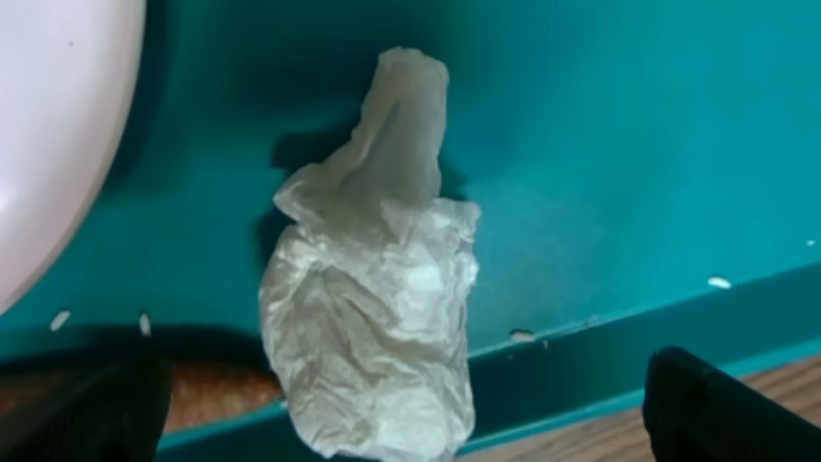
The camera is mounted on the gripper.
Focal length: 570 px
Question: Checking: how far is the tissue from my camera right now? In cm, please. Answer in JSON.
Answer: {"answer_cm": 11.3}

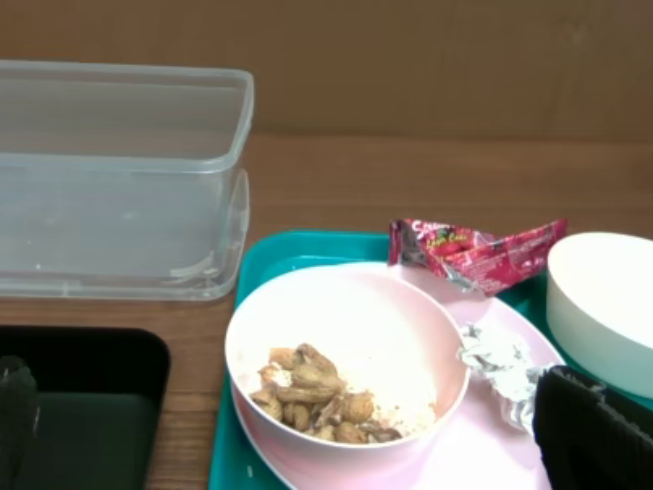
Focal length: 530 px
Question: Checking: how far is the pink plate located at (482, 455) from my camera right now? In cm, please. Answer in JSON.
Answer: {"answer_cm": 25.9}

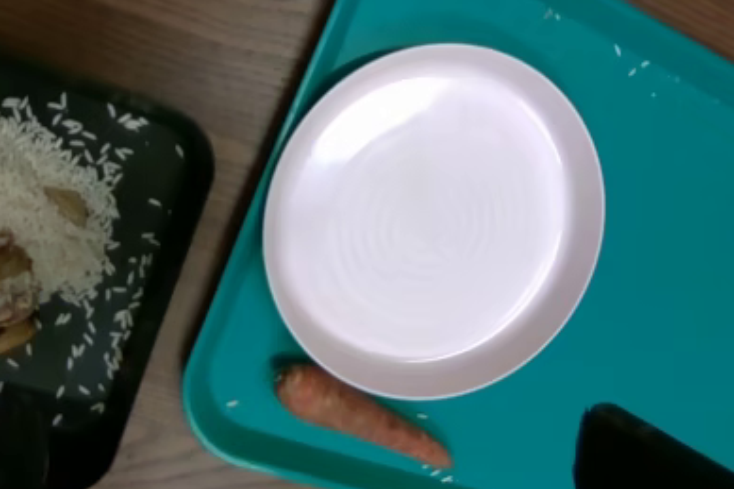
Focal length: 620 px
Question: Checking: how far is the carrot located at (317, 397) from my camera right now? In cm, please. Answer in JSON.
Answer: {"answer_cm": 31.2}

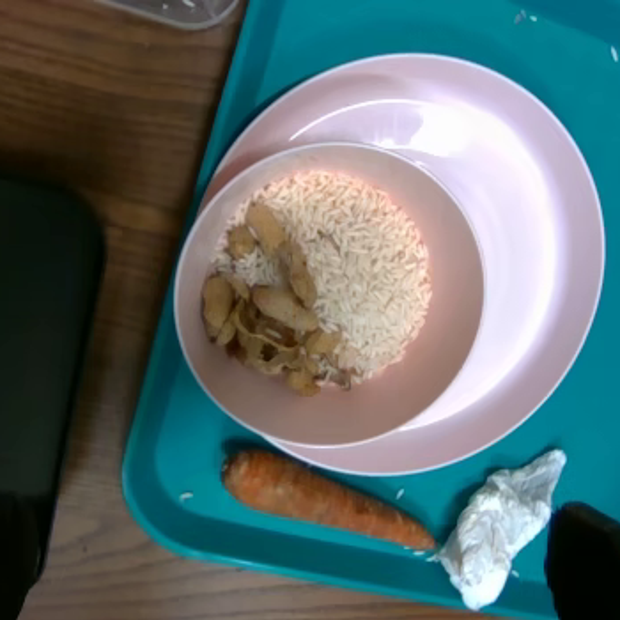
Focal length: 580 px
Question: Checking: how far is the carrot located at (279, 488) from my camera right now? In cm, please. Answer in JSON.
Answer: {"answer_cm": 26.5}

